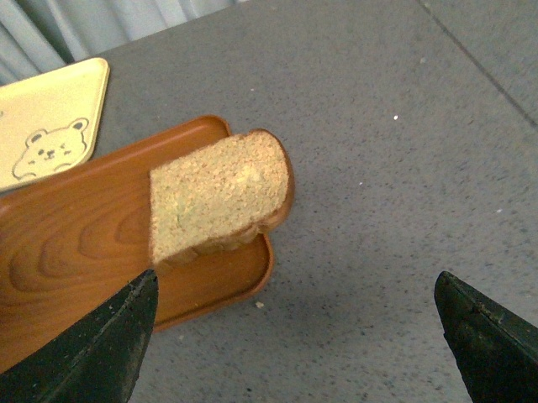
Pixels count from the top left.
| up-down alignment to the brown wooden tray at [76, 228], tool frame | down 129 mm |
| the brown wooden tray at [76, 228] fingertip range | 332 mm |
